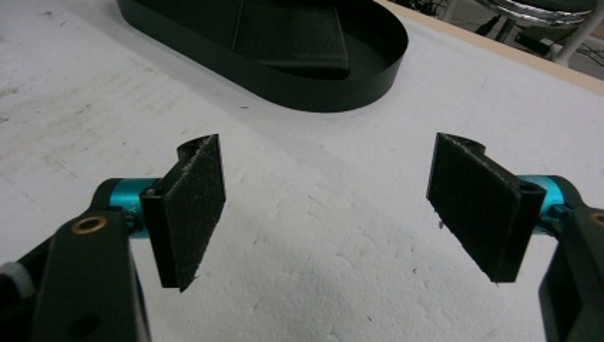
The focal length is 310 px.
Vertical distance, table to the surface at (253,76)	1.6 centimeters
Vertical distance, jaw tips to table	6.5 centimeters
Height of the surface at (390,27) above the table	2.2 centimeters
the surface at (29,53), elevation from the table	0.0 centimeters
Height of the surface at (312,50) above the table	1.9 centimeters
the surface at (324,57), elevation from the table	1.9 centimeters
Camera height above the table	15.6 centimeters
